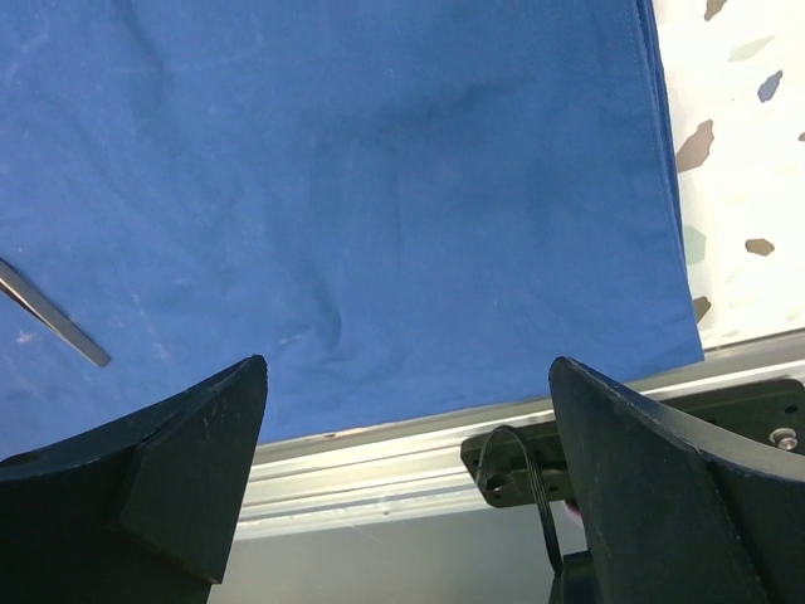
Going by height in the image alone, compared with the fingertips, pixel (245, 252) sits higher.
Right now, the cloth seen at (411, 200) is 10.3 cm from the gripper tips.
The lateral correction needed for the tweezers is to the left.
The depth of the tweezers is 27.8 cm.
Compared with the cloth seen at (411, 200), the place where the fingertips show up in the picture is lower.
